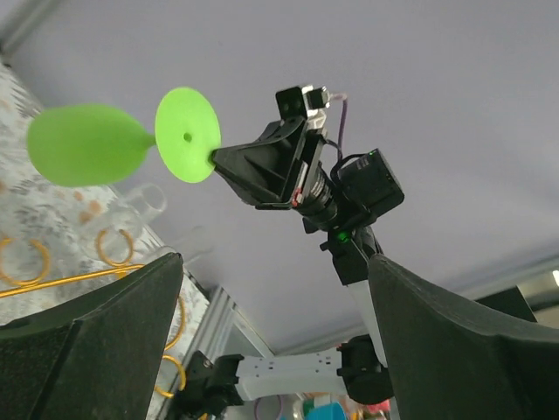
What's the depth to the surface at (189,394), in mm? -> Maybe 660 mm.
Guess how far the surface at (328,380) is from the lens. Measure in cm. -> The depth is 55.1 cm.
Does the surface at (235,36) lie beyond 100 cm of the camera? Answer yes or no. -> no
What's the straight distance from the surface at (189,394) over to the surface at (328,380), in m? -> Somewhere around 0.292 m.
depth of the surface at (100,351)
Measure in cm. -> It's 8.1 cm away.
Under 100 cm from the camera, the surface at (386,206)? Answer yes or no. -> yes
